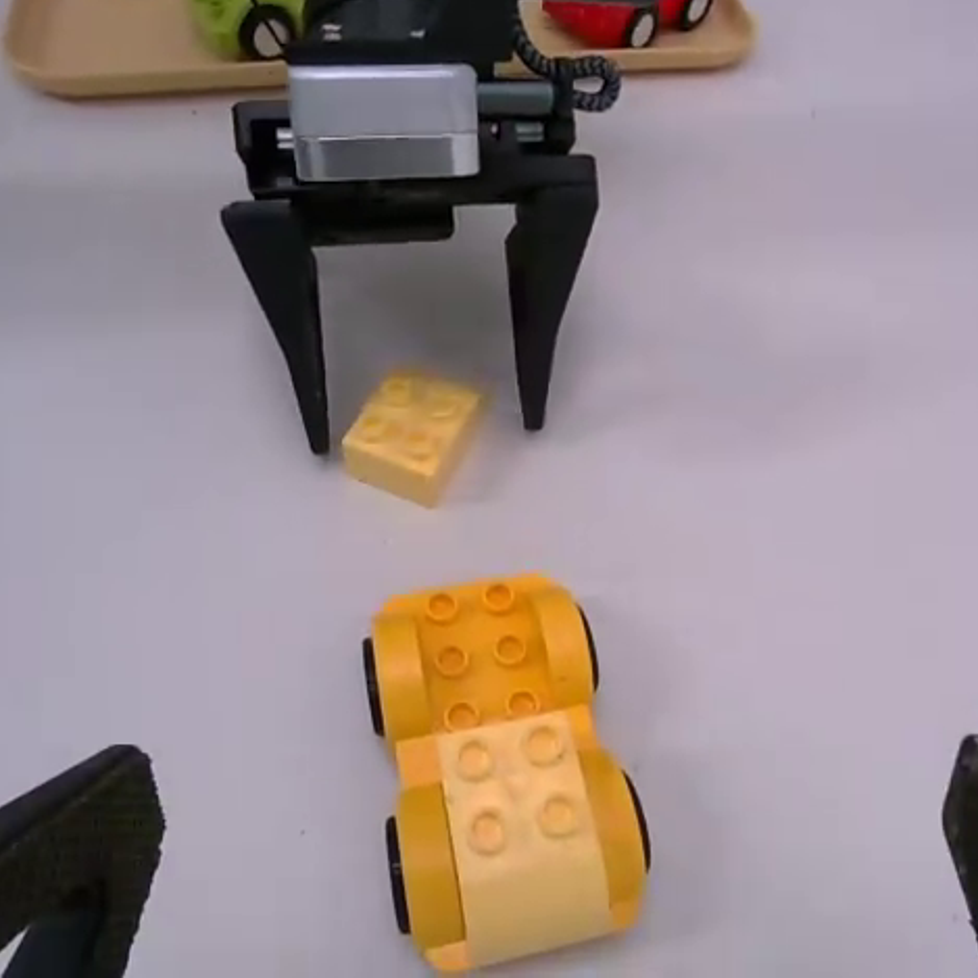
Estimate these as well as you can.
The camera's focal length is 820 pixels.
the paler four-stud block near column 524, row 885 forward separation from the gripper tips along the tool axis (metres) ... 0.05
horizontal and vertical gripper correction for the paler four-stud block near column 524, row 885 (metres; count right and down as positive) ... -0.01, 0.08
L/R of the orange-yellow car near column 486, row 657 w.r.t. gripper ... left
